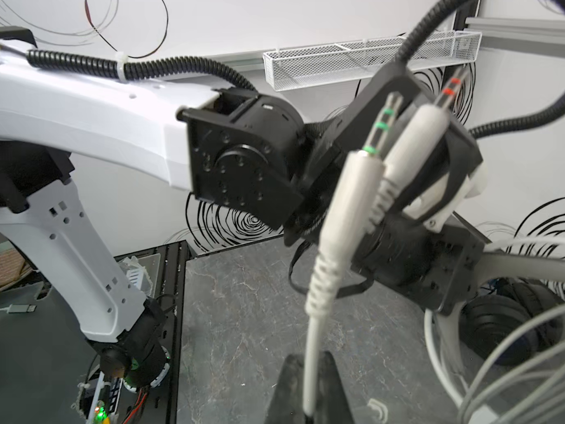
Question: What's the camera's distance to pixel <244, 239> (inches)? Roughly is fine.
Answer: 31 inches

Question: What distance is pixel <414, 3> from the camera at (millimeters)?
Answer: 569 millimeters

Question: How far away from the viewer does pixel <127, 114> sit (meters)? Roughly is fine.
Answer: 0.18 meters

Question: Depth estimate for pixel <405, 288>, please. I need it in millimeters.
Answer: 226 millimeters

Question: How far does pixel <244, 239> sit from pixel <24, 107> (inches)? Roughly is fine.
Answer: 24 inches

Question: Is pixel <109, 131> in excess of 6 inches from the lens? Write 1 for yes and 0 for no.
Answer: 1

